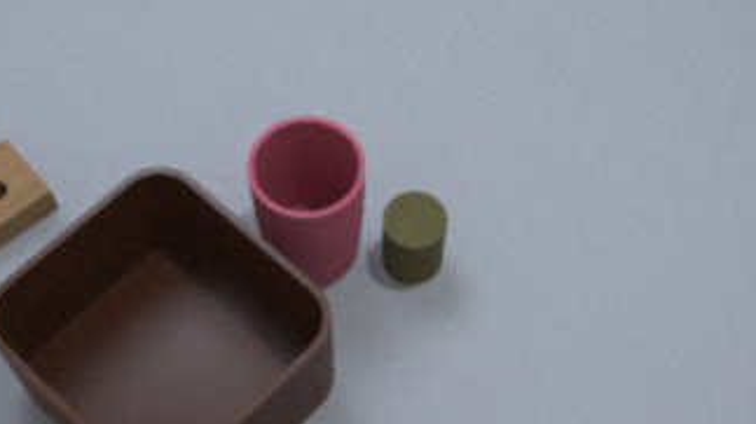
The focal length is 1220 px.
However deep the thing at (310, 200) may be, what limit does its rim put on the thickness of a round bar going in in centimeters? 5.2 centimetres
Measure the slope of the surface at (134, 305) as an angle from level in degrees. 0 degrees
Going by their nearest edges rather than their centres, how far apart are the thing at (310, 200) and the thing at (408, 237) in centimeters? 1.0 centimetres
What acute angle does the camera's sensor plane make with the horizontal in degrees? 30 degrees
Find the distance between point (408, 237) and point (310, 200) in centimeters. 7.3 centimetres
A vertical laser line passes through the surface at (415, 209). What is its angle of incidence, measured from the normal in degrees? 0 degrees
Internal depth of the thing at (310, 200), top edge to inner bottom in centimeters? 7.7 centimetres
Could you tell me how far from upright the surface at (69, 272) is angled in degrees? 0 degrees
